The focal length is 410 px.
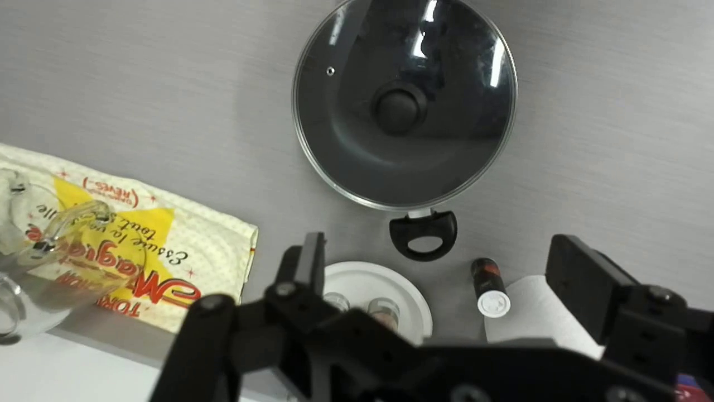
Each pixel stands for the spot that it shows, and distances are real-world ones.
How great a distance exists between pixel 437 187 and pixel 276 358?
42.3 centimetres

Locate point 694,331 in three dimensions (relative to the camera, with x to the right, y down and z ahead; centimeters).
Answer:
(9.1, 3.5, 11.2)

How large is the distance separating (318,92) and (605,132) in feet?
1.226

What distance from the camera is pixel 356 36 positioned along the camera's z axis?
0.458m

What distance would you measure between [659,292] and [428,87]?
38.5cm

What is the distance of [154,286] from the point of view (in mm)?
742

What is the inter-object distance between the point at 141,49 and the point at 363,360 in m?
0.660

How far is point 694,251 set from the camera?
0.564 m

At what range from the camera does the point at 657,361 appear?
0.277 ft

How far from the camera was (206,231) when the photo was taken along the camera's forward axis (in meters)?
0.685

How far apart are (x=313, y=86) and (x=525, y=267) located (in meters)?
0.409

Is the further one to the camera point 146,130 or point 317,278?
point 146,130

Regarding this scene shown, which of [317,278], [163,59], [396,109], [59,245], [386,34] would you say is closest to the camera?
[317,278]

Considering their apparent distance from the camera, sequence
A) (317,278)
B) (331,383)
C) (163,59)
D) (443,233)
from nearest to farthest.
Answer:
(331,383), (317,278), (443,233), (163,59)

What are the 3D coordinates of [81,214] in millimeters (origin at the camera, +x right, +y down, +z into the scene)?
(-454, 19, 670)

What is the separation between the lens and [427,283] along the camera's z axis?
0.658 metres

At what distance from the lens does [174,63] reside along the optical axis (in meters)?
0.600

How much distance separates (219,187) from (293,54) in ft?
0.800

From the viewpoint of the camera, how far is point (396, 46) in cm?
46.0

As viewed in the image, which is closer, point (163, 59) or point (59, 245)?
point (163, 59)

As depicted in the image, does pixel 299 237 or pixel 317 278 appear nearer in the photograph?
pixel 317 278

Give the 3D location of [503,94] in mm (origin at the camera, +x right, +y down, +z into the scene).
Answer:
(153, -115, 433)

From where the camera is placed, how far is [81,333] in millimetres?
692
